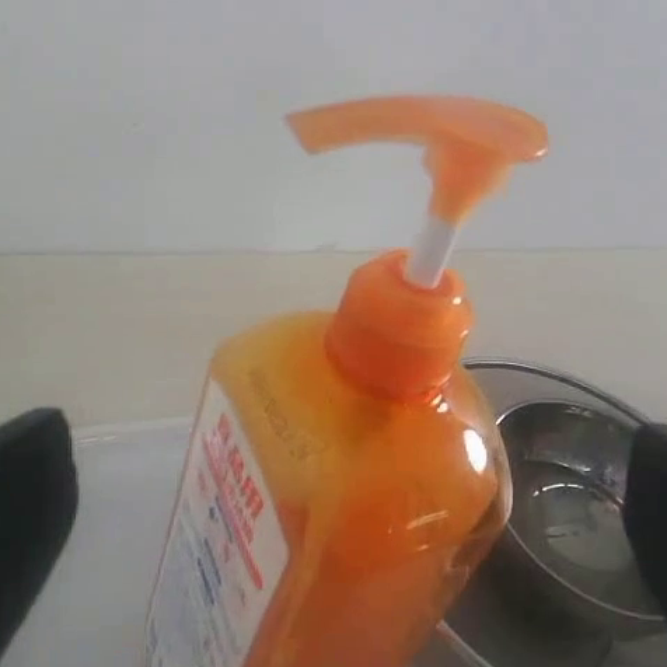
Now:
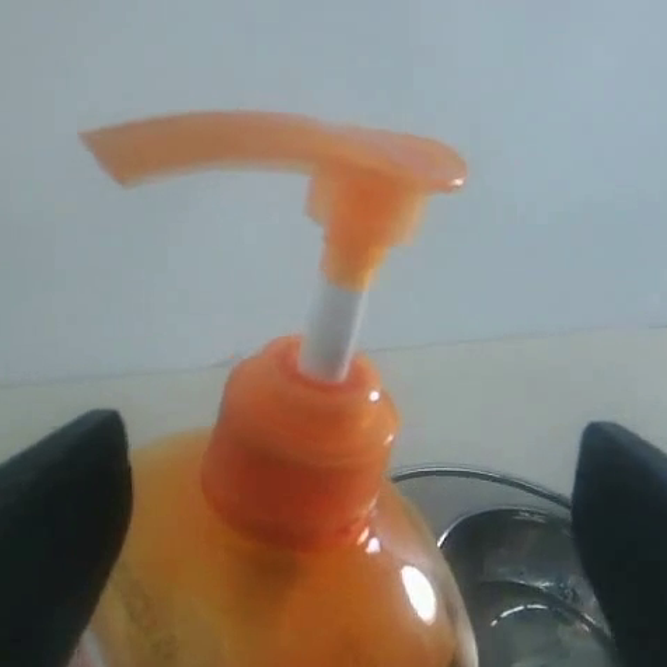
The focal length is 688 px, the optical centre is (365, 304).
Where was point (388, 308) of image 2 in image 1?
[475, 212]
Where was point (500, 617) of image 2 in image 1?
[542, 490]
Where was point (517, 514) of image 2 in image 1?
[569, 409]
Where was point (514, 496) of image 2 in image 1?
[568, 393]
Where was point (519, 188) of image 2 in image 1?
[620, 103]
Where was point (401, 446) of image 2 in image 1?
[472, 339]
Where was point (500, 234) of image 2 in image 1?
[595, 148]
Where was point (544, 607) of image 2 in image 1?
[582, 487]
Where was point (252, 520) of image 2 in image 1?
[363, 373]
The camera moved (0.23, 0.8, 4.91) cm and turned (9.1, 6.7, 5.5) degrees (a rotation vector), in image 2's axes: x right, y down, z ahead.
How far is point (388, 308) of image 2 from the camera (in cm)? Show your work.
Match in image 1: (475, 212)
Lens distortion: small
With the camera's turn undone = (475, 212) rotated by (-9.1, -6.7, -5.5) degrees = (389, 316)
Disparity in y = 316 - 308 = 8 px, too small to triangulate
Depth by eye ≈ 61.9 cm
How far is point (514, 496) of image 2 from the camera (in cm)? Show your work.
Match in image 1: (568, 393)
Lens distortion: small
With the camera's turn undone = (568, 393) rotated by (-9.1, -6.7, -5.5) degrees = (501, 487)
Disparity in x = 501 - 514 = -13 px
Pixels from centre = 501 - 365 = 136 px
Depth = (focal length · move right - pixels from centre · move ahead) / disparity = (688 · 0.23 - 136 · 4.91) / (-13) = (158.24 - 667.76) / (-13) = -509.52 / (-13) = 39.2 cm
